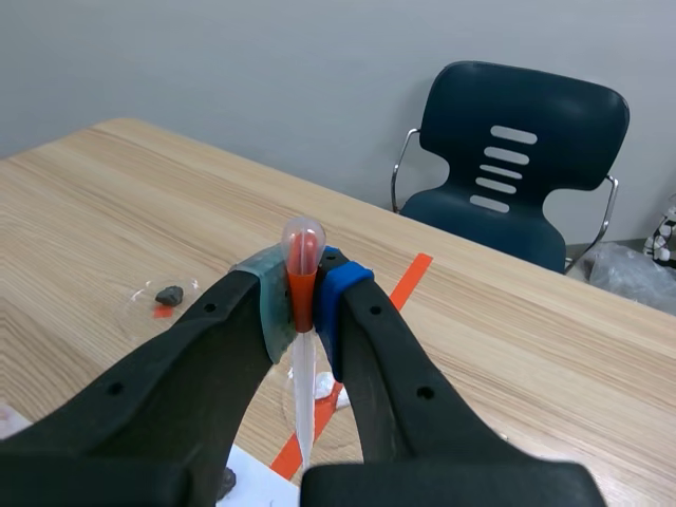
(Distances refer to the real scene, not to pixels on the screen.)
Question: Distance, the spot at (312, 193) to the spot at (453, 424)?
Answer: Approx. 58.9 cm

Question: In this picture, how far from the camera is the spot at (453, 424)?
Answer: Approx. 5.9 cm

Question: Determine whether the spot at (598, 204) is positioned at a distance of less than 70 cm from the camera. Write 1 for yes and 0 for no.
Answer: 0

